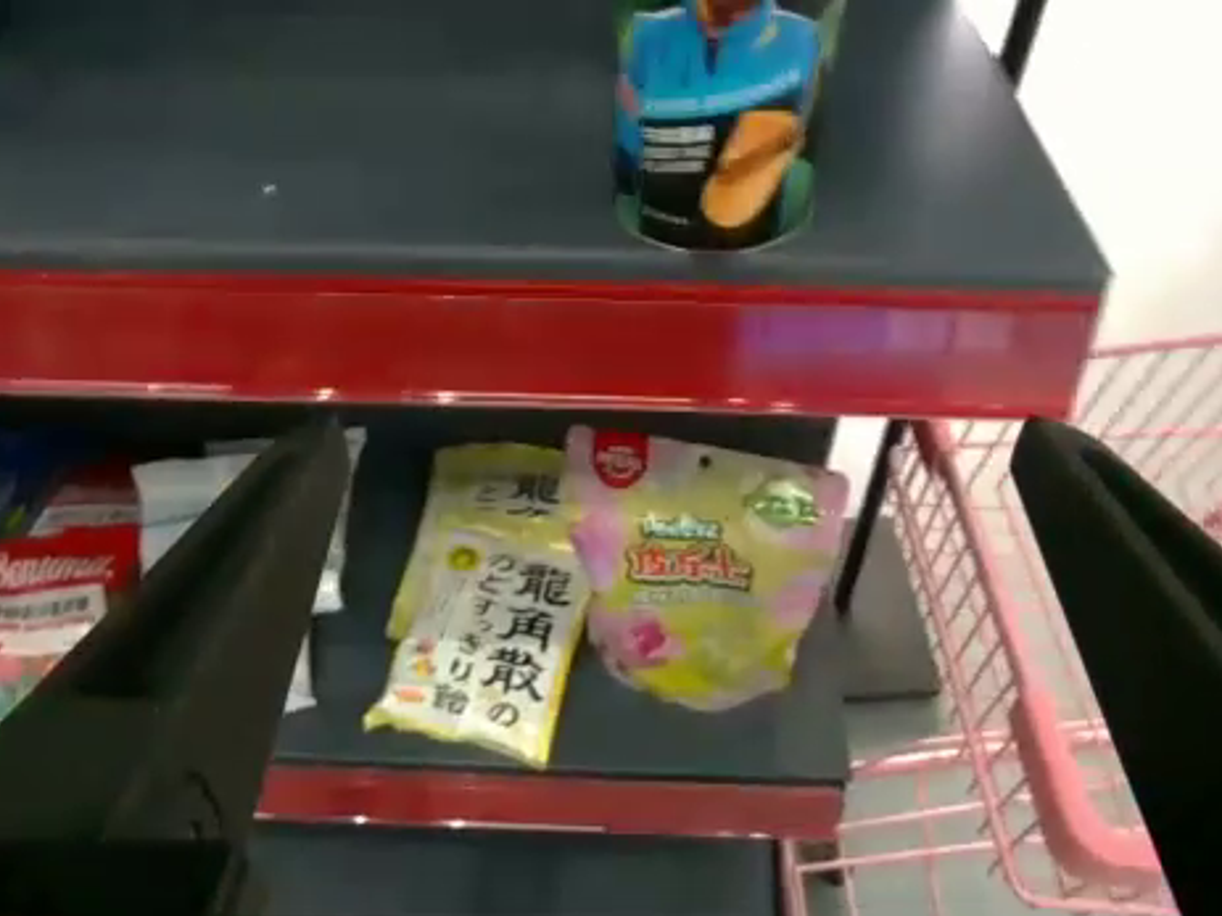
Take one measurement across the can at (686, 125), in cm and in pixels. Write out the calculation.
Actual size ≈ 5.6 cm
Edges: (618, 125), (808, 125)
Size in the image = 808 - 618 = 190 px
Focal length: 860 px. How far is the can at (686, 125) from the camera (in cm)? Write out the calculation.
Depth = focal length * actual size / size in the image = 860 * 5.6 / 190 = 25.3 cm
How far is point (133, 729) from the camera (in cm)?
7.2
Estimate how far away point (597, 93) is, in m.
0.35
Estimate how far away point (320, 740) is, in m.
0.61
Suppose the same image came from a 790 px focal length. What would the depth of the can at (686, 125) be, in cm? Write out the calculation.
Depth = focal length * actual size / size in the image = 790 * 5.6 / 190 = 23.3 cm
